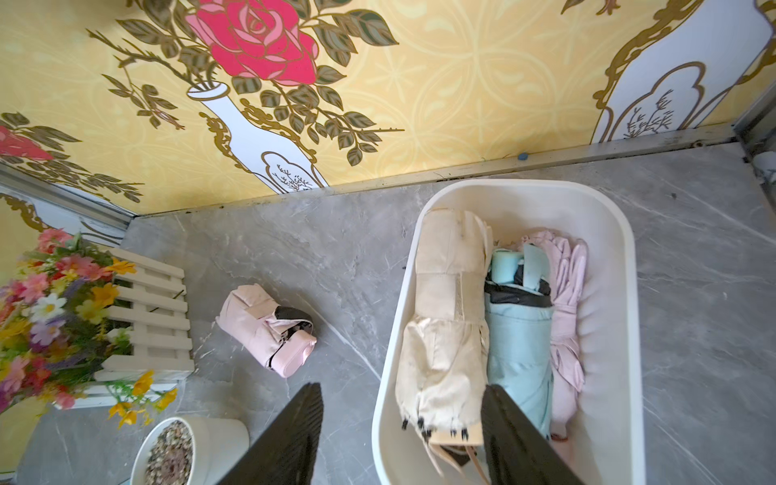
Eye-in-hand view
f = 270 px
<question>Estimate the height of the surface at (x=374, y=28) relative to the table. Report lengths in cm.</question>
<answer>20.3 cm</answer>
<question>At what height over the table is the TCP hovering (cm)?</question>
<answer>25.5 cm</answer>
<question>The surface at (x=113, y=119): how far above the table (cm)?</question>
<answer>20.6 cm</answer>
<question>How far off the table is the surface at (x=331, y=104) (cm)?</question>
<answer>13.9 cm</answer>
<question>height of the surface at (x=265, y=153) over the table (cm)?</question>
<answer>9.4 cm</answer>
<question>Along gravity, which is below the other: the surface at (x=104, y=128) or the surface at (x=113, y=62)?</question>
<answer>The surface at (x=104, y=128)</answer>
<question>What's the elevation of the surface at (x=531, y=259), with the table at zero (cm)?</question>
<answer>14.5 cm</answer>
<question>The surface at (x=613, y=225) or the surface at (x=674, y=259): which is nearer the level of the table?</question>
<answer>The surface at (x=674, y=259)</answer>
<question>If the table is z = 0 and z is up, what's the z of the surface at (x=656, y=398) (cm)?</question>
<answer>0.0 cm</answer>
